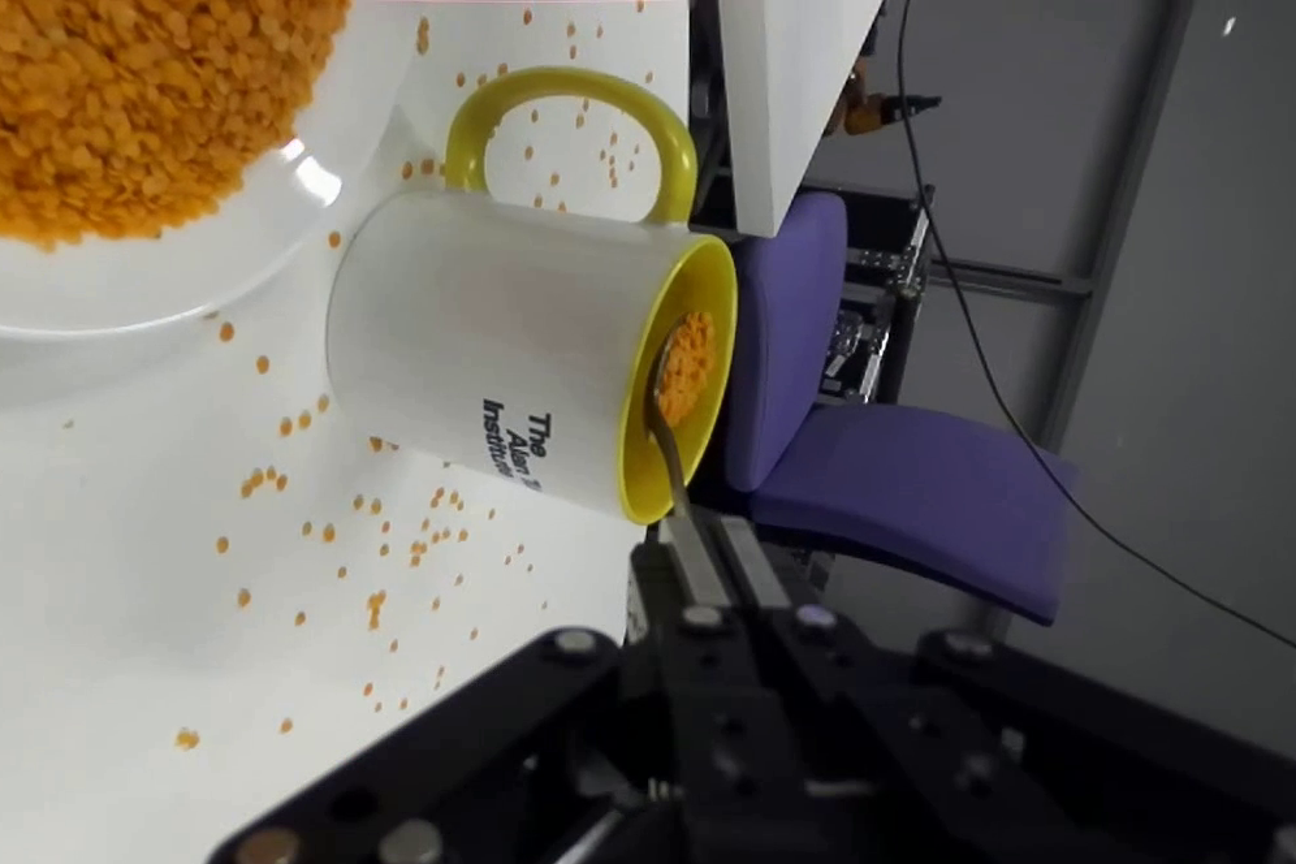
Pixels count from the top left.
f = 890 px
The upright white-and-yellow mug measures eleven centimetres across.
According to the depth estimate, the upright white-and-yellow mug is twenty-three centimetres from the camera.
